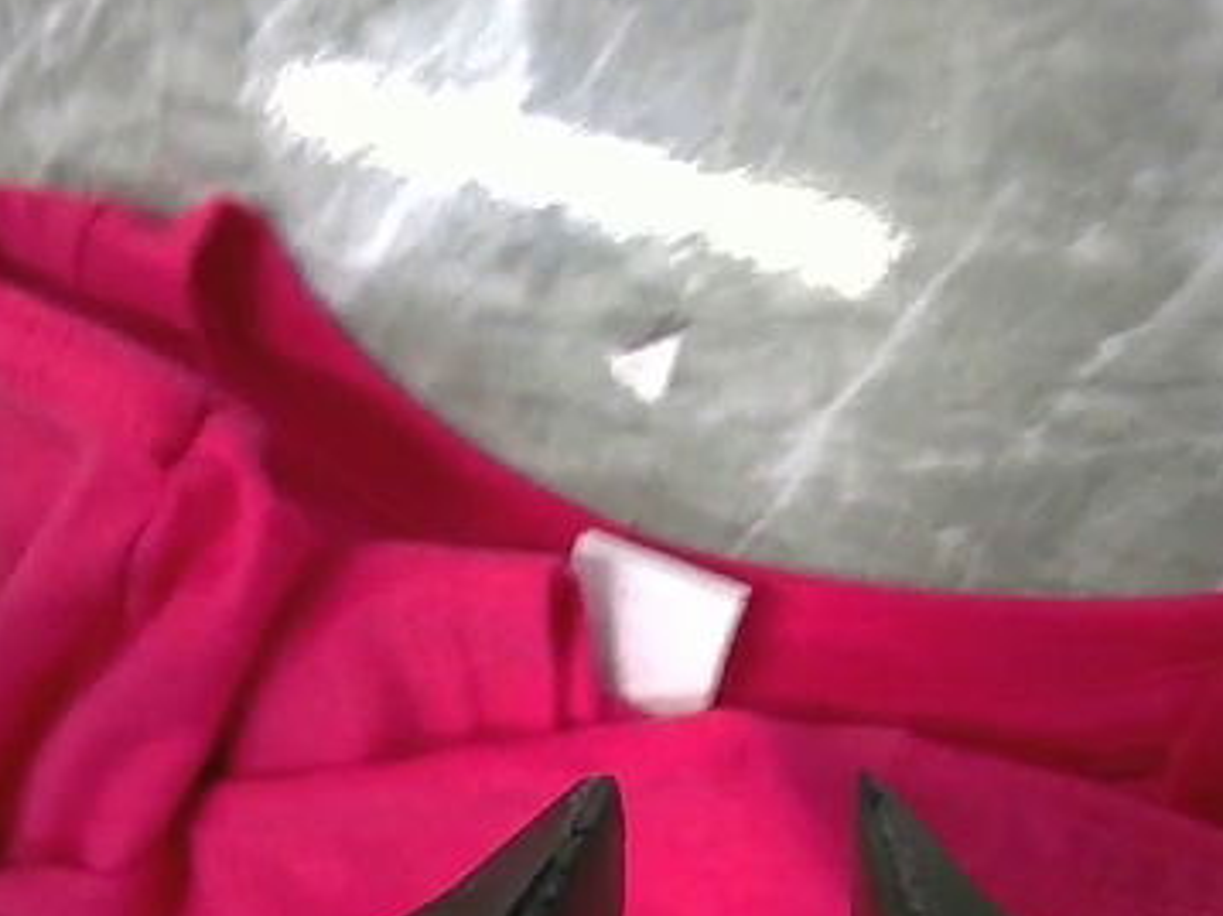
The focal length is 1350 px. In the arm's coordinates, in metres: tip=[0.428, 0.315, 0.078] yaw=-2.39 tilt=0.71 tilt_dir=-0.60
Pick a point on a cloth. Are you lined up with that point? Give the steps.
Cloth: at (254, 675)
Where the gripper would land, going straight down: (798, 728)
Error right in the picture: about -0.077 m
Error up in the picture: about 0.007 m
Picture right, in the arm's axes = (cos(yaw), sin(yaw)) = (cos(-2.39), sin(-2.39)) = (-0.731, -0.683)
Picture up, in the arm's axes = (-sin(yaw), cos(yaw)) = (0.683, -0.731)
Move = error right * picture right + error up * picture up = -0.077 * (-0.731, -0.683) + 0.007 * (0.683, -0.731) = (0.061, 0.047) m
New position = tip + move = (0.428, 0.315) + (0.061, 0.047) = (0.489, 0.362) m
Length of the move = sqrt(0.061^2 + 0.047^2) = 0.077 m
Lined up (within 0.02 m)? 0.077 >= 0.02, so no
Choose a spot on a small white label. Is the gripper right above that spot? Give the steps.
Small white label: at (664, 613)
Where the gripper would land, going straight down: (798, 728)
Error right in the picture: about -0.020 m
Error up in the picture: about 0.016 m
Picture right, in the arm's axes = (cos(yaw), sin(yaw)) = (cos(-2.39), sin(-2.39)) = (-0.731, -0.683)
Picture up, in the arm's axes = (-sin(yaw), cos(yaw)) = (0.683, -0.731)
Move = error right * picture right + error up * picture up = -0.020 * (-0.731, -0.683) + 0.016 * (0.683, -0.731) = (0.026, 0.002) m
New position = tip + move = (0.428, 0.315) + (0.026, 0.002) = (0.454, 0.317) m
Length of the move = sqrt(0.026^2 + 0.002^2) = 0.026 m
Lined up (within 0.02 m)? 0.026 >= 0.02, so no
